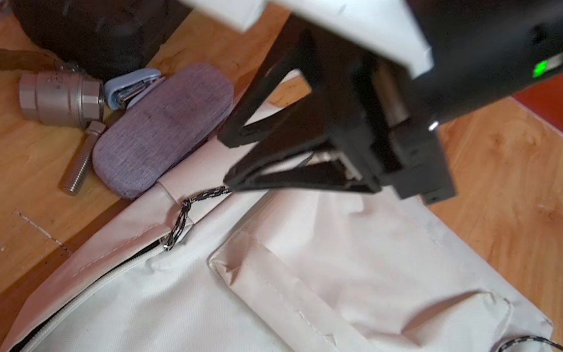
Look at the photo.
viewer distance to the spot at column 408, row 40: 132 mm
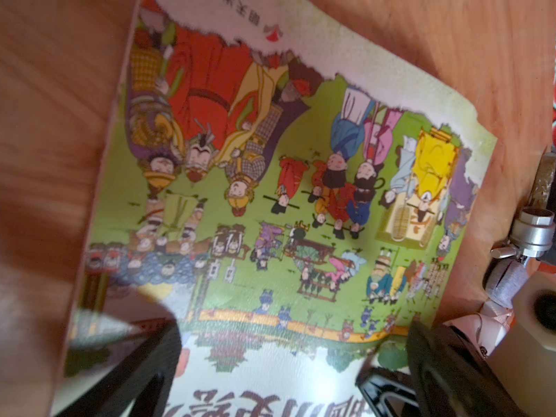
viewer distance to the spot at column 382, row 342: 142 mm
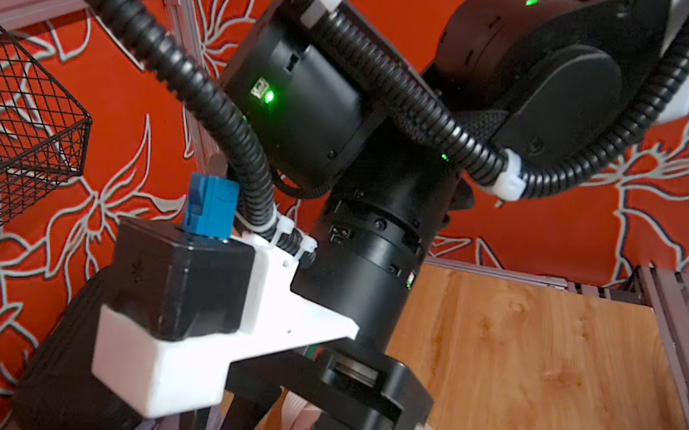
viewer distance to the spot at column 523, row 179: 172 mm
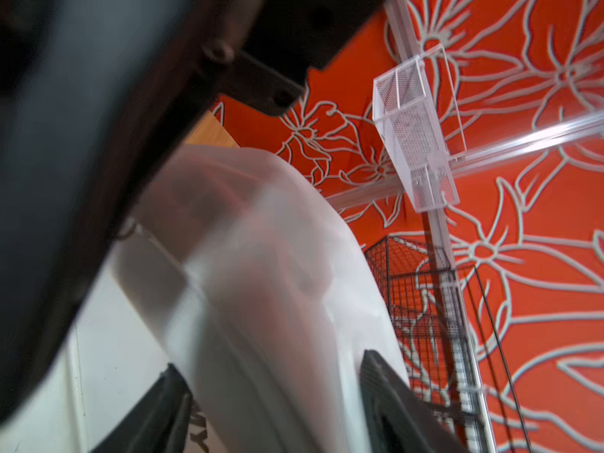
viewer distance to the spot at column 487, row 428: 380 mm
